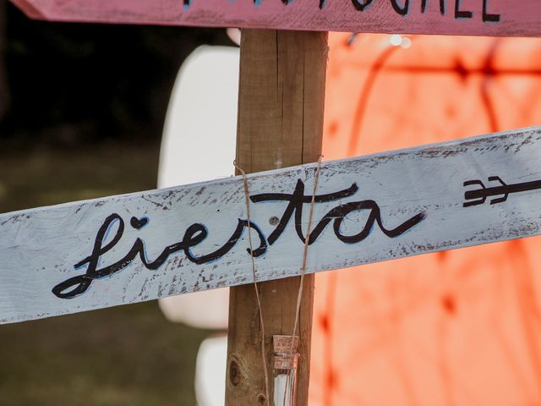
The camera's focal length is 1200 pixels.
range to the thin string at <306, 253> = 98.6 centimetres
